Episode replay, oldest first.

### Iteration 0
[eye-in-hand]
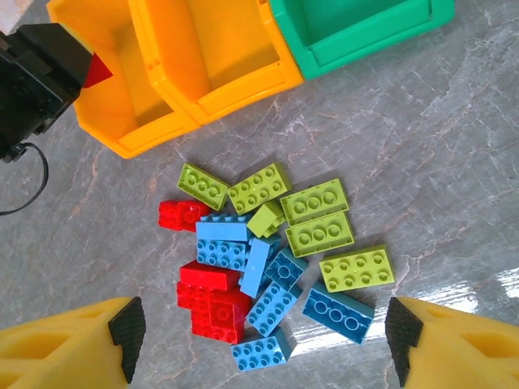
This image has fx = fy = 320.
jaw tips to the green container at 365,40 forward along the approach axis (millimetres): 214
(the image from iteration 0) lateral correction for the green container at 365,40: right

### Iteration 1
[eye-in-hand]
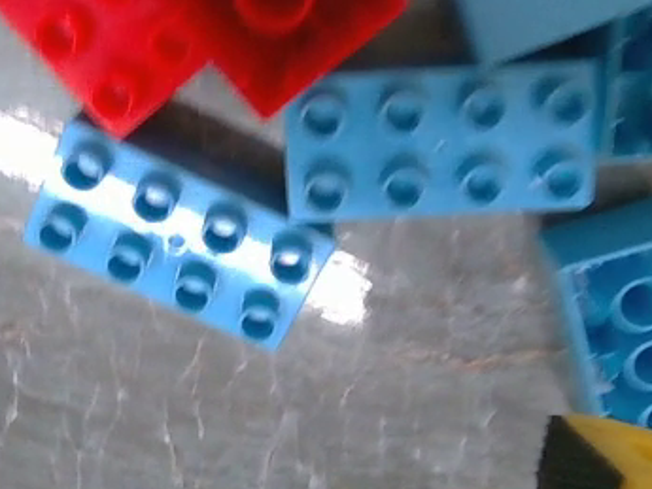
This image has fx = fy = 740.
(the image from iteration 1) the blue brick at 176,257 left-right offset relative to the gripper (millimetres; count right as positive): -19

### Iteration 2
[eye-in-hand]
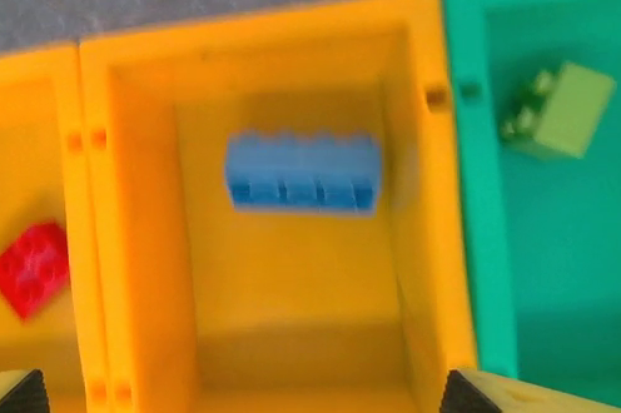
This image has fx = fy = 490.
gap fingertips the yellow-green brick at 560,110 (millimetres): 167

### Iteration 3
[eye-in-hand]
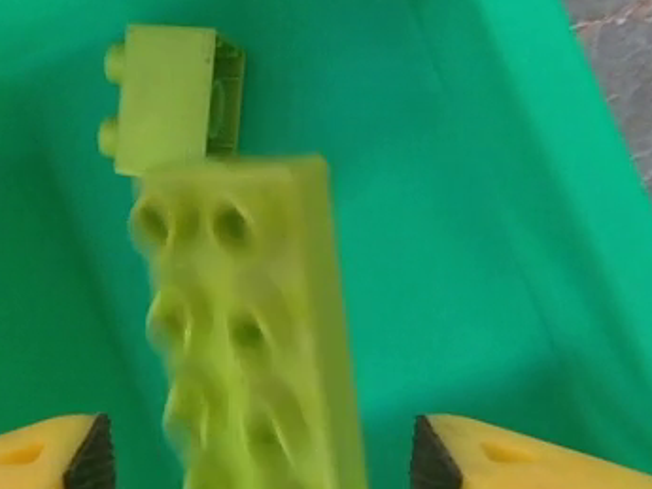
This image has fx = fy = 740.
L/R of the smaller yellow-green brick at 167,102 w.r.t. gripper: left
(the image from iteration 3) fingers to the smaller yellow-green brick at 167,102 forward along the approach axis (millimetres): 73
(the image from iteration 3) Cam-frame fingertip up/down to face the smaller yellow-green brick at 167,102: up
